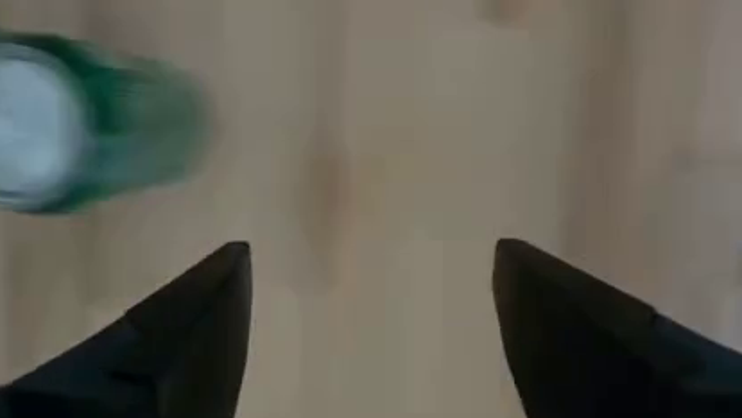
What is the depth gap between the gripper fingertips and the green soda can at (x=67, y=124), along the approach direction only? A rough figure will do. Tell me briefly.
That'd be 88 millimetres.
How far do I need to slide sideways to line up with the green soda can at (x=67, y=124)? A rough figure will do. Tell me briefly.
From here, 89 millimetres left.
